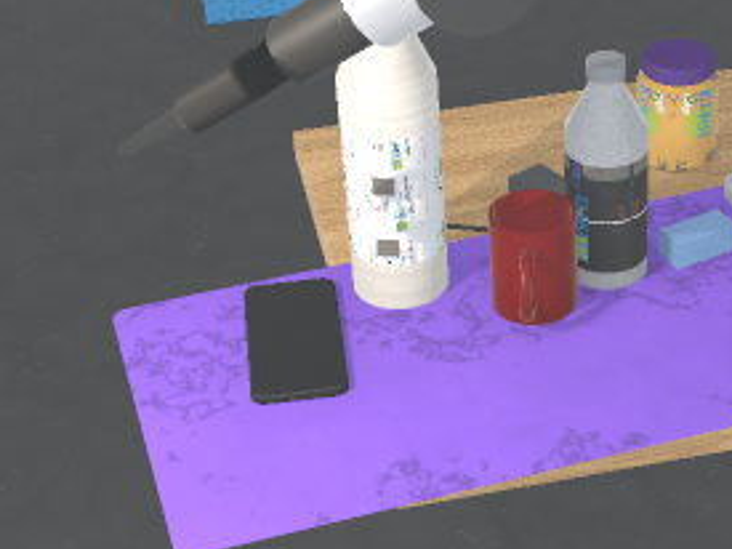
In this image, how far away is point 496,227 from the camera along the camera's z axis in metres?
1.36

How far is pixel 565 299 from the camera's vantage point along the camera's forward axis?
1.39 metres

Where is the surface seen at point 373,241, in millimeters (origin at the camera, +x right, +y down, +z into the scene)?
(6, -26, 1391)

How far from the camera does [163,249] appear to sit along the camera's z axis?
9.684ft

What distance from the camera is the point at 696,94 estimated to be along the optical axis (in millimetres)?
1517

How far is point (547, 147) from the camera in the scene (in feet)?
5.30

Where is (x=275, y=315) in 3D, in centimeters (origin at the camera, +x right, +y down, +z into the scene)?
(-7.0, 3.2, 141.1)

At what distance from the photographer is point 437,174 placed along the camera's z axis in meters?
1.38

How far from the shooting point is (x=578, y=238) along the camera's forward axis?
1.41m

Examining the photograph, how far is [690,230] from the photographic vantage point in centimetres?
144.0

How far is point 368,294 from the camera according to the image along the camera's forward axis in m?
1.43

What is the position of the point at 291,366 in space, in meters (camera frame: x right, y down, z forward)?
(-0.055, 0.068, 1.354)
